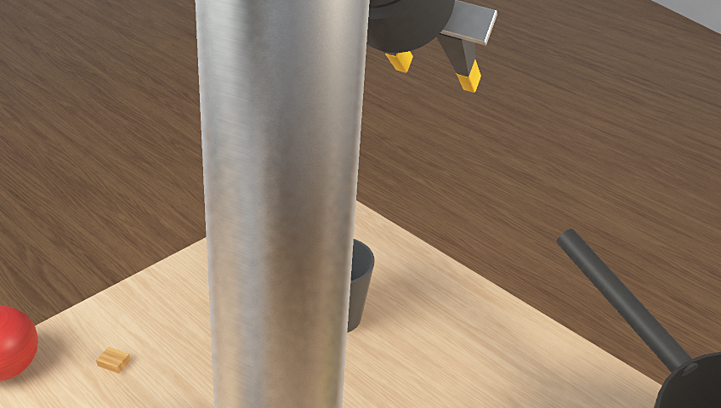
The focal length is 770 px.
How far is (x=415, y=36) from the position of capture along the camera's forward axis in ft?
1.320

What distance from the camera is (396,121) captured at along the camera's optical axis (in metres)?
2.607

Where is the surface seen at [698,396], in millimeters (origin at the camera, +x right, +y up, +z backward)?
(308, -175, -701)

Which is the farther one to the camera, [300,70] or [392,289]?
[392,289]

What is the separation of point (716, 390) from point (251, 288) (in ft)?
1.837

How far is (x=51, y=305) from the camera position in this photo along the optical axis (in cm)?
184.9

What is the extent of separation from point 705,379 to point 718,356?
2.8cm

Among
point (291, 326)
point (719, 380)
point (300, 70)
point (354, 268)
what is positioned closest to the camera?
point (300, 70)

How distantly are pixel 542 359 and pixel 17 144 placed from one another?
6.857ft

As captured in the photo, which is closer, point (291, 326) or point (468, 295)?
point (291, 326)

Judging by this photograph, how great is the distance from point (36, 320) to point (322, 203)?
1.716 m

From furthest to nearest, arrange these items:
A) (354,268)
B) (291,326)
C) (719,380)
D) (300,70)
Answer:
(354,268) → (719,380) → (291,326) → (300,70)

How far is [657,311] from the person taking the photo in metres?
1.882

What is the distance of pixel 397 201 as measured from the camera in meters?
2.232

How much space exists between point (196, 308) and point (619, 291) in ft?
1.485

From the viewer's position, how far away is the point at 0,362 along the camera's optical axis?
2.425 ft

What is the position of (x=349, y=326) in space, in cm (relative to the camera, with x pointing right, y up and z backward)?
(-1.2, -13.3, -83.6)

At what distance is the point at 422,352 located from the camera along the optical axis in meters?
0.821

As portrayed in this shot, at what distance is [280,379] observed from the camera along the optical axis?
32.2cm

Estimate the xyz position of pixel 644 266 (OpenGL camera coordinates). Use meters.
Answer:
(0.746, -0.164, -2.020)

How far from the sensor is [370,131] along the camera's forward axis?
254.8 centimetres

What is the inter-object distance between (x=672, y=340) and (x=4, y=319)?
2.056 ft

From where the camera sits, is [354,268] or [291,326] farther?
[354,268]
